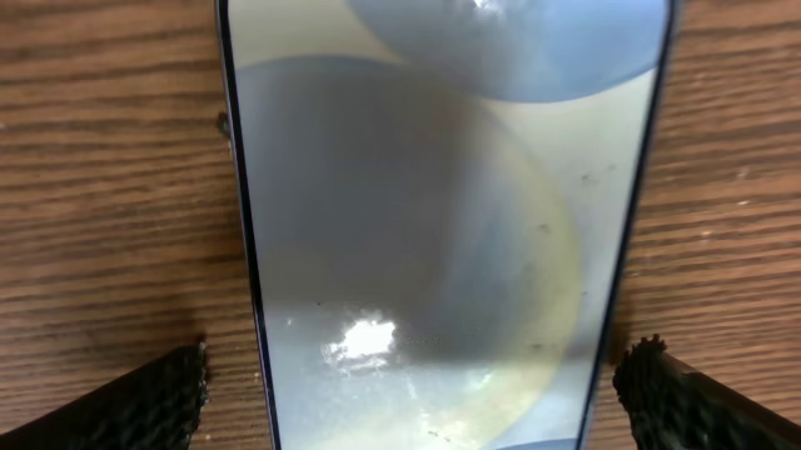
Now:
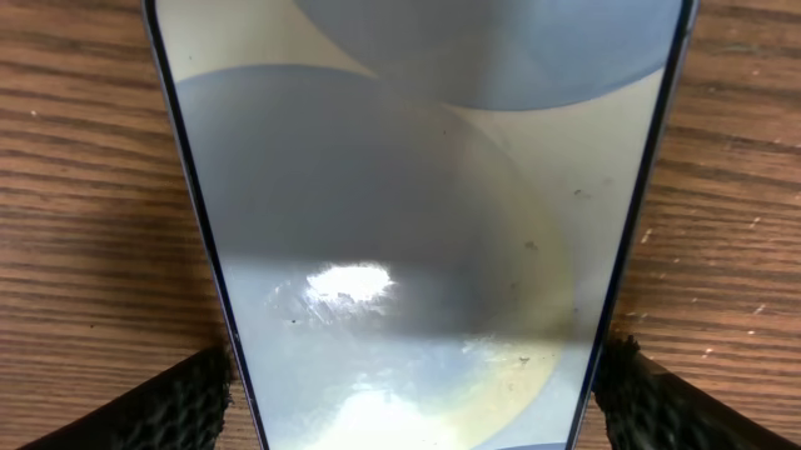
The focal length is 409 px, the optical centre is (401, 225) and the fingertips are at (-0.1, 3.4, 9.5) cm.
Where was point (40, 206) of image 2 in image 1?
[21, 217]
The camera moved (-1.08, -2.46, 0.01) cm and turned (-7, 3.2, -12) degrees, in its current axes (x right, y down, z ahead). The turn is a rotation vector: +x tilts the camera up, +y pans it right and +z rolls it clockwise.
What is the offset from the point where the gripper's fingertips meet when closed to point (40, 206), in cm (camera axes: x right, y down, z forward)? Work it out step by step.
Same point in image 1: (21, 217)
Lens distortion: small
Corrected for the turn = (21, 217) rotated by (7, -3.2, 12) degrees = (-17, 77)
Shift in y = 77 - 206 = -129 px
Pixels from centre = 77 - 225 = -148 px
Depth = (focal length * move down - pixels from centre * move ahead) / shift = (409 * (-2.46) - (-148) * 0.01) / (-129) = (-1006.14 - (-1.48)) / (-129) = -1004.66 / (-129) = 7.8 cm
Right of the camera = (x - centre x) * depth / focal length = (40 - 401) * 7.8 / 409 = -6.9 cm
Down from the camera = (y - centre y) * depth / focal length = (206 - 225) * 7.8 / 409 = -0.4 cm
From the fingertips = (right, down, depth) - fingertips = (-6.9, -0.4, 7.8) - (-0.1, 3.4, 9.5) = (-6.8, -3.8, -1.7) cm
If I closed now, would that point be between the fingertips? no
